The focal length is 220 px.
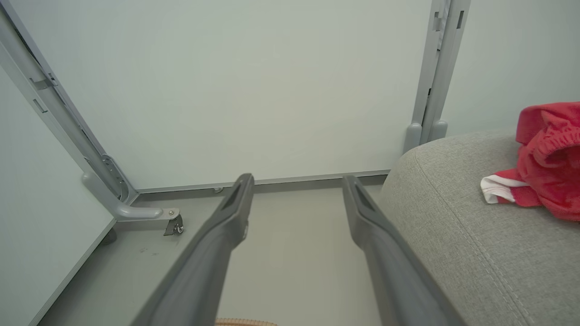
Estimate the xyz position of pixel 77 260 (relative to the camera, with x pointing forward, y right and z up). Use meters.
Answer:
(0.569, -0.568, -0.265)

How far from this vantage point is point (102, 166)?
0.718 metres

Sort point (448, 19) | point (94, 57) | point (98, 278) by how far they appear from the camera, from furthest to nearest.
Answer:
point (98, 278) > point (94, 57) > point (448, 19)

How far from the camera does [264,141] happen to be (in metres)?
0.674

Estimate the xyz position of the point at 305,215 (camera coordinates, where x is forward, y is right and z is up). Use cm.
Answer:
(70.7, 5.2, -17.0)

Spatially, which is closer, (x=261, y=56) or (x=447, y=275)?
(x=447, y=275)

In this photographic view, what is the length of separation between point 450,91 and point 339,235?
480 mm

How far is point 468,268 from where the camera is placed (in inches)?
8.57

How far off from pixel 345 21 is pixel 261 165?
0.453m

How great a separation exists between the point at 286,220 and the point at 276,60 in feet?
1.515

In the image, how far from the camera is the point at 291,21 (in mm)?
492

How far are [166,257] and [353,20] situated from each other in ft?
2.632

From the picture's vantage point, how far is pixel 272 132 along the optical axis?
0.654m

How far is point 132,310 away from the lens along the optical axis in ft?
1.763

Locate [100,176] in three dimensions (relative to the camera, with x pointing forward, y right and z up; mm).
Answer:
(702, -609, -48)

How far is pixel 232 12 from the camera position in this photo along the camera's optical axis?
0.485 m

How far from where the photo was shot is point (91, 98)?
0.610 meters

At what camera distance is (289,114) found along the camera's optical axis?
620 millimetres

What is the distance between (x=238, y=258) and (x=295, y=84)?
0.497 metres

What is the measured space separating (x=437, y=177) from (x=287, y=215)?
1.607 ft

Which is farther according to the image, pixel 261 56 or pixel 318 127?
pixel 318 127

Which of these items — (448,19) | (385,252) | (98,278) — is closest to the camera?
(385,252)

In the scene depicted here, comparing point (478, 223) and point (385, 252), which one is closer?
point (385, 252)
